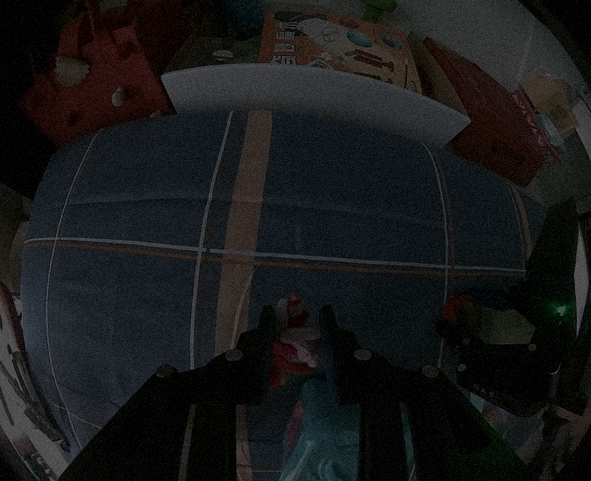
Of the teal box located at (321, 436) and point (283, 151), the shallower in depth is the teal box located at (321, 436).
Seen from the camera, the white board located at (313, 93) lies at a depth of 21.2 centimetres.
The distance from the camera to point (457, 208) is 21.4 centimetres.
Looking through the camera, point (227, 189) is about 18.7 centimetres away.
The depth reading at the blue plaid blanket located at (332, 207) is 19.5 centimetres.
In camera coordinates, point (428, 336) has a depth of 18.4 centimetres.
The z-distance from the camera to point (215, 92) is 20.9 centimetres.
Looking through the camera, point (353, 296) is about 18.3 centimetres away.
